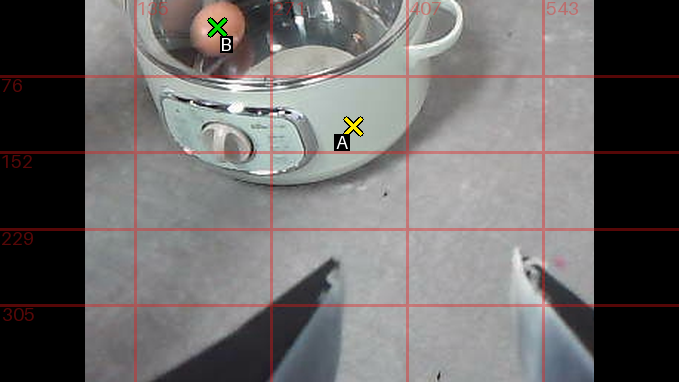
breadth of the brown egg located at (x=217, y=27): 5cm
